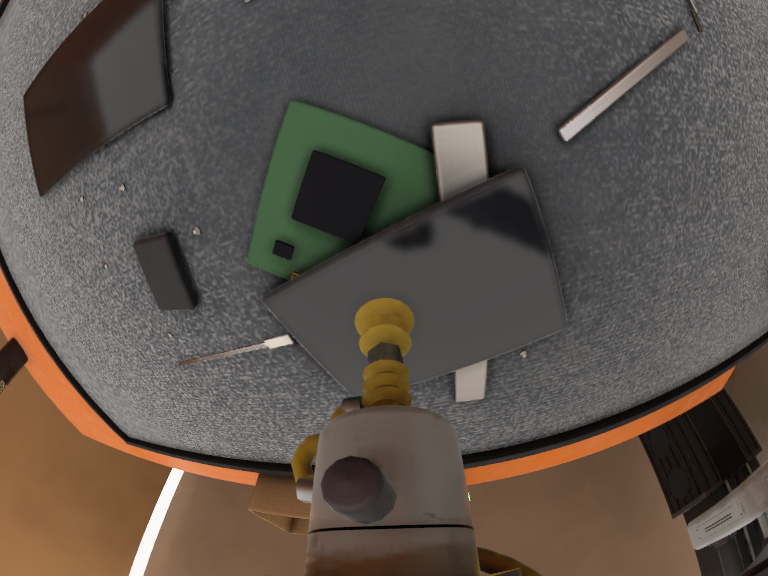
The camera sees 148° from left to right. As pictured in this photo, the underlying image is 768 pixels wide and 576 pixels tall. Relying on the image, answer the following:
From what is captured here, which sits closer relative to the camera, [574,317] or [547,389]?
[574,317]

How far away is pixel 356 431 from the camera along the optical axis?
0.063m

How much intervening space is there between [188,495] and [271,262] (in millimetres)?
2430

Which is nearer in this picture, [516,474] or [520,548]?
[516,474]

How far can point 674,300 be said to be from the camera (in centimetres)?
18.4

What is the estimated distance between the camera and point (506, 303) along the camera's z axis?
0.172 m

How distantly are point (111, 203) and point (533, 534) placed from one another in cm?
173.8

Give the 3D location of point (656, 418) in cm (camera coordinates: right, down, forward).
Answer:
(46.1, 22.1, 31.7)

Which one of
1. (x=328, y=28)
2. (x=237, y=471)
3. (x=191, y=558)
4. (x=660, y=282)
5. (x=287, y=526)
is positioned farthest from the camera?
(x=191, y=558)

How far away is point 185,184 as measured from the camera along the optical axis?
0.529 ft

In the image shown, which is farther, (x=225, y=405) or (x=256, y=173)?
(x=225, y=405)

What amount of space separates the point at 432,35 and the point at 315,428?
34.6 cm

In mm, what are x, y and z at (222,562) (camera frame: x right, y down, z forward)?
(-961, 1633, 1036)

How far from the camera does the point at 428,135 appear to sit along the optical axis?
144 millimetres

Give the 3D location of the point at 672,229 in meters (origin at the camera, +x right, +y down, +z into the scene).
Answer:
(0.227, -0.046, 0.152)

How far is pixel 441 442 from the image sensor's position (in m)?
0.062

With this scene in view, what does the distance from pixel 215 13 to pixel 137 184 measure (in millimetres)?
134

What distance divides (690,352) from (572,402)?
7.19 inches

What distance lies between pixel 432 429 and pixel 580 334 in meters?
0.207

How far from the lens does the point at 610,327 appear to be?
0.662ft

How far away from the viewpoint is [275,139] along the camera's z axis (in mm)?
148

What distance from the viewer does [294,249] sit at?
0.180 metres

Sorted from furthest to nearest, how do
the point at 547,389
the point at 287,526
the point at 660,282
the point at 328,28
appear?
the point at 287,526 > the point at 547,389 > the point at 660,282 > the point at 328,28
